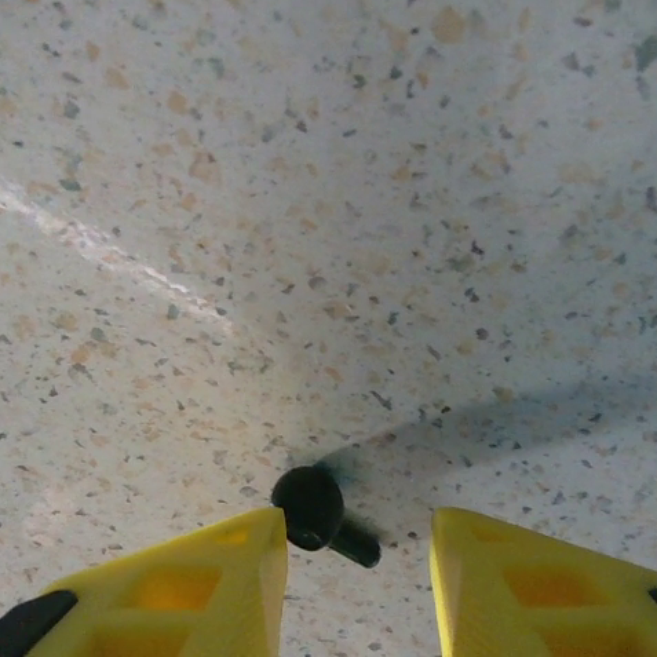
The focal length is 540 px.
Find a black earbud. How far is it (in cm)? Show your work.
Location: (311, 508)
Opposite edges: (293, 543), (345, 509)
Span in the image = sqrt((345 - 293)^2 + (543 - 509)^2) = 62 px
True span: about 1.2 cm
Depth = focal length * true span / span in the image = 540 * 1.2 / 62 = 10.5 cm
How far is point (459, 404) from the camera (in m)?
0.10
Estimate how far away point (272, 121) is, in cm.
8.0
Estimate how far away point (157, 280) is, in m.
0.09
